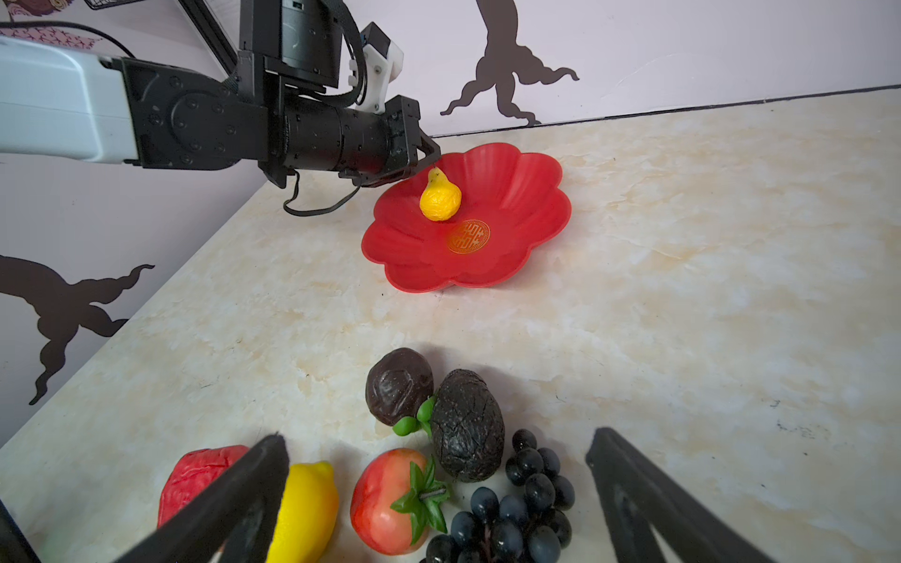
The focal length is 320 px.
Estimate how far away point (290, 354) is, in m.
0.385
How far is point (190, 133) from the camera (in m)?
0.212
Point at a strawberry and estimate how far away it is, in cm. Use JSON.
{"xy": [390, 502], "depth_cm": 21.1}
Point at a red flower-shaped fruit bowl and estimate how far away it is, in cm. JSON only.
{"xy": [516, 204], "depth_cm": 42.1}
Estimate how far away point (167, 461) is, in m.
0.341
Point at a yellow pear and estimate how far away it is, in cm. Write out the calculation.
Pixel: (440, 198)
Edges: (424, 190), (460, 202)
Apparent size = √((460 - 424)² + (202 - 190)²) = 38 px
Real size ≈ 5.1 cm
Distance from the camera = focal length × real size / apparent size = 320 × 5.1 / 38 = 42.9 cm
